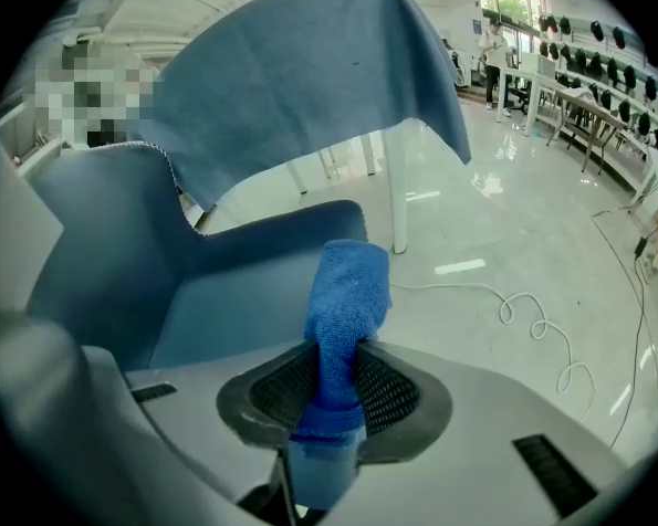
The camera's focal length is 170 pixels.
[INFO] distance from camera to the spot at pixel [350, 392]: 94mm.
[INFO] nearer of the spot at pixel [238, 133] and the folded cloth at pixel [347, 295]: The folded cloth at pixel [347, 295].
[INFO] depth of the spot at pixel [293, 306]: 184mm.
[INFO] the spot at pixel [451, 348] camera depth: 418mm.
